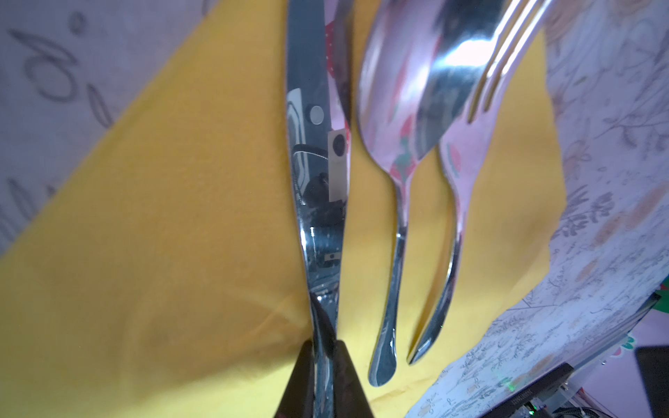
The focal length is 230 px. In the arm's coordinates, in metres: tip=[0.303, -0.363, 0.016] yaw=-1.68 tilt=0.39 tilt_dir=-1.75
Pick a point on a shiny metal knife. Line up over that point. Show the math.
Shiny metal knife: pixel (319, 19)
Where the gripper would land: (319, 347)
Error right in the picture ~ -0.001 m
Error up in the picture ~ 0.100 m
Picture right, in the arm's axes = (cos(yaw), sin(yaw)) = (cos(-1.68), sin(-1.68)) = (-0.109, -0.994)
Picture up, in the arm's axes = (-sin(yaw), cos(yaw)) = (0.994, -0.109)
Move = error right * picture right + error up * picture up = -0.001 * (-0.109, -0.994) + 0.100 * (0.994, -0.109) = (0.100, -0.010) m
Target = tip + move = (0.303, -0.363) + (0.100, -0.010) = (0.403, -0.373) m
Length of the move = sqrt(0.100**2 + (-0.010)**2) = 0.100 m
Already lined up (within 0.02 m)? 0.100 >= 0.02, so no
